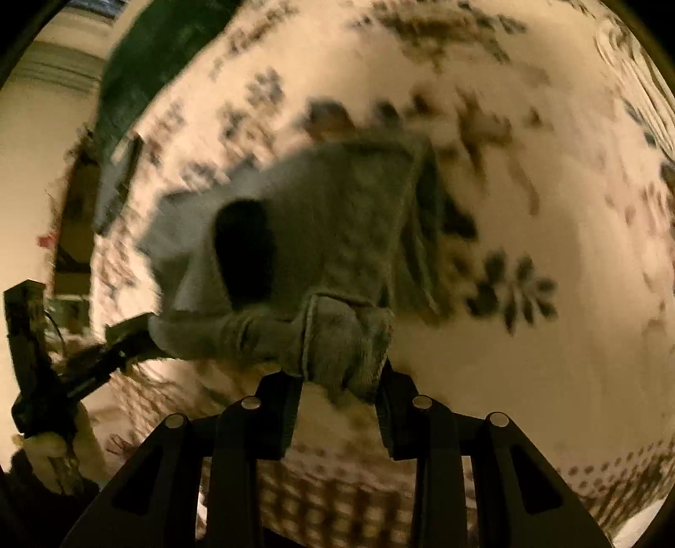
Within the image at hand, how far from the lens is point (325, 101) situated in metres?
0.22

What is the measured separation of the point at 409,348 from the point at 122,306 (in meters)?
0.53

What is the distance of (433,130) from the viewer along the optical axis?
0.563 ft

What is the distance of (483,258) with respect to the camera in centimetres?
15.7

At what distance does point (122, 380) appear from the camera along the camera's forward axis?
41.3 cm

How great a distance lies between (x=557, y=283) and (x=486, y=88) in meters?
0.17

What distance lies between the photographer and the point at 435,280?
0.17 metres

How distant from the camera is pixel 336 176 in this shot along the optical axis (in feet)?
0.56

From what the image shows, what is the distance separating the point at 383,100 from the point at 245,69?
25.5cm

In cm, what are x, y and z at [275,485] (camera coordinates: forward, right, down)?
(21.7, -6.3, 21.5)

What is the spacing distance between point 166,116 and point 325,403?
0.60m

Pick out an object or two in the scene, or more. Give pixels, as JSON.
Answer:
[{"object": "dark green pillow", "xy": [169, 55]}]

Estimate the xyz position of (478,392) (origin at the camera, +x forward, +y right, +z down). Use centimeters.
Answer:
(15.3, 10.2, 7.5)

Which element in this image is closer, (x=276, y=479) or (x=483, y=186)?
(x=483, y=186)

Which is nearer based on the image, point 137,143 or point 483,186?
point 483,186

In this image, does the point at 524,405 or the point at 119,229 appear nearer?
the point at 524,405

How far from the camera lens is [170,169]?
33.5 cm

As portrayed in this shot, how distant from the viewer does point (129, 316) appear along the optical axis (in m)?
0.39
